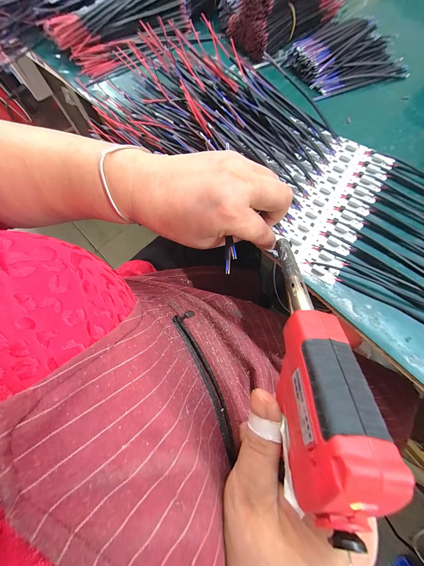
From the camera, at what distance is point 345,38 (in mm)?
309

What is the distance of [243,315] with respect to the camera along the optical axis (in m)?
0.303

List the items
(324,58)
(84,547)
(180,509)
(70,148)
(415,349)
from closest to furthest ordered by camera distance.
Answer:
(84,547)
(180,509)
(70,148)
(415,349)
(324,58)

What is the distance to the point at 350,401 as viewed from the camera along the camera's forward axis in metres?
0.091

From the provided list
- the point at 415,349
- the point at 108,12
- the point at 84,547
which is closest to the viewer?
the point at 84,547

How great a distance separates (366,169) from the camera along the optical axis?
263 mm

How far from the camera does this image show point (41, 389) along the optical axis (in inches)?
3.76

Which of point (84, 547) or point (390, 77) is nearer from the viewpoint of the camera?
point (84, 547)

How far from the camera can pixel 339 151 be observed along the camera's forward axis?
27.4 centimetres

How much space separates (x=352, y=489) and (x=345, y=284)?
18.5 cm

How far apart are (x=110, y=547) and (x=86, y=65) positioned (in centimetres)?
55.7

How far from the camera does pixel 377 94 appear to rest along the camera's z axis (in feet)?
1.020

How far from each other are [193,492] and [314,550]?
0.204 ft

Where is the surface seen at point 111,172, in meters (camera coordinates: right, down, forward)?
(-0.082, -0.090, 0.172)

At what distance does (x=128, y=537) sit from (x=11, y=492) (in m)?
0.049

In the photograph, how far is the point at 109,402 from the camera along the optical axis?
0.112 meters

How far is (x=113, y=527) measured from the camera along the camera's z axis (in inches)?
3.34

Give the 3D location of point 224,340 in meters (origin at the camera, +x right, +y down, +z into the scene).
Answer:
(0.016, 0.072, 0.266)

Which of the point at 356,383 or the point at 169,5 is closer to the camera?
the point at 356,383

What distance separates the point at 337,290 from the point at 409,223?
0.407 ft

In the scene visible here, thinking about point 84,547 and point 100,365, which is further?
point 100,365

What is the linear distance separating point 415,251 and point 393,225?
36mm

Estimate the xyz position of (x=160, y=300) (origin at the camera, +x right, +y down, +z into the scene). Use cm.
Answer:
(-5.8, 2.0, 24.0)
